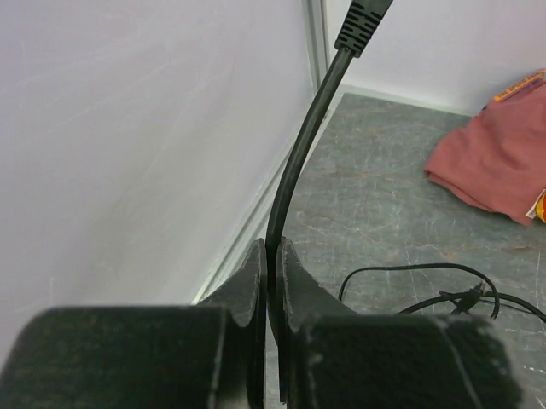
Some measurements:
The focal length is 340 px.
The black connector at (x=362, y=25) — depth? Use centimetres.
Answer:
Depth: 11.8 centimetres.
How far from the camera would you say the red cloth at (x=495, y=162) is? Use centimetres.
Answer:
Maybe 45.3 centimetres.
what is distance of the spot at (x=141, y=118) to the camera
Use centimetres.
Answer:
35.0 centimetres, roughly.
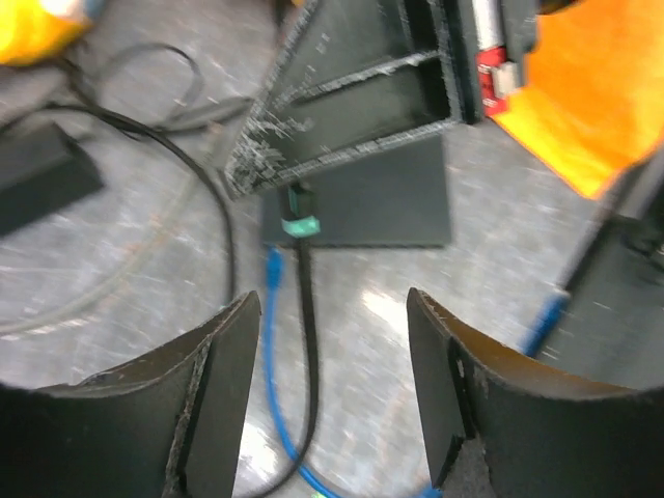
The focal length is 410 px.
The black adapter at (x=42, y=171) — depth? Use centimetres.
Answer:
Depth: 28.5 centimetres.
How far from the camera would you say the spot at (x=123, y=329) is? Use centimetres.
Answer:
Maybe 31.7 centimetres.
what is distance of the spot at (x=475, y=276) to the camera
Use centimetres.
Answer:
35.4 centimetres, roughly.
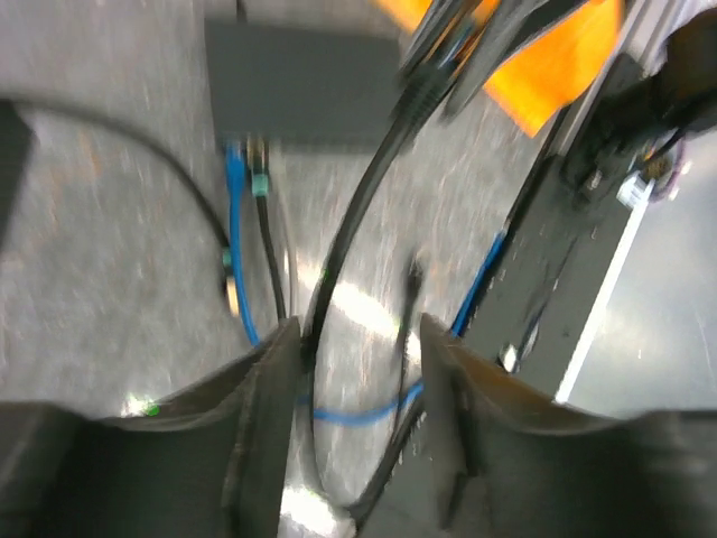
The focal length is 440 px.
The plug at (x=234, y=163) — depth? Use centimetres.
Answer:
Depth: 31.7 centimetres.
How far from the camera would you say the spot at (x=433, y=93) is? Use centimetres.
Answer:
Maybe 14.2 centimetres.
what is distance of the spot at (x=61, y=142) to the camera
Use centimetres.
Answer:
29.5 centimetres, roughly.
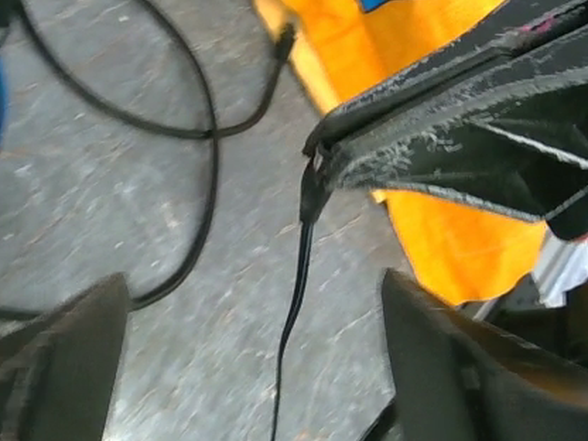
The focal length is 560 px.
The spot at (x=554, y=136) — depth? Use centimetres.
Answer:
Depth: 14.9 centimetres.
How far from the camera would you say the spot at (x=89, y=85) is? Use centimetres.
Answer:
Maybe 33.9 centimetres.
what is distance of the spot at (x=0, y=130) to the camera
Use centimetres.
Answer:
29.4 centimetres, roughly.
